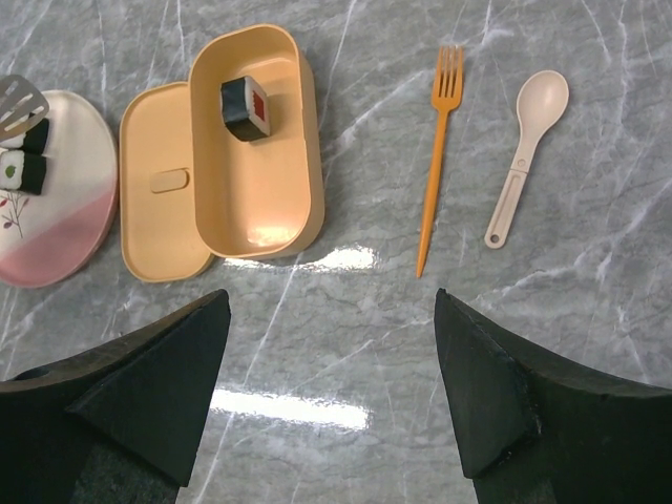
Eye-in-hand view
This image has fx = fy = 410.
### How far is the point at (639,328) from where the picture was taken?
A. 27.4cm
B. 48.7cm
A

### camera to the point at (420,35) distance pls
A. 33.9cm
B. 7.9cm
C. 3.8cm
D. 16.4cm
A

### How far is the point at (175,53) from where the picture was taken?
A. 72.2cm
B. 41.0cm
B

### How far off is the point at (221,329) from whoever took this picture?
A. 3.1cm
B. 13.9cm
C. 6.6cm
B

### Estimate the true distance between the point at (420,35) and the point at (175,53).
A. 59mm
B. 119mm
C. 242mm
C

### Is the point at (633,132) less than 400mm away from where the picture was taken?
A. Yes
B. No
A

